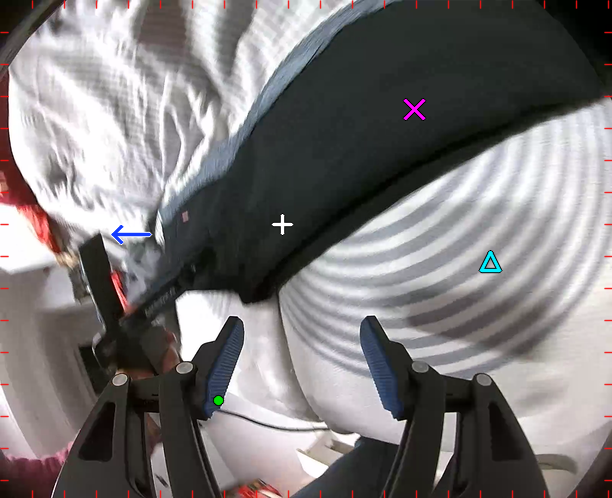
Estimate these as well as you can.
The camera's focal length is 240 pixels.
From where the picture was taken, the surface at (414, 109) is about 11.3 centimetres away.
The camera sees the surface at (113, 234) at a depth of 65.7 centimetres.
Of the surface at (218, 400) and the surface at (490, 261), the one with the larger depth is the surface at (490, 261).
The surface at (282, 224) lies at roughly 21.2 centimetres from the camera.
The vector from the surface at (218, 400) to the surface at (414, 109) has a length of 18.3 centimetres.
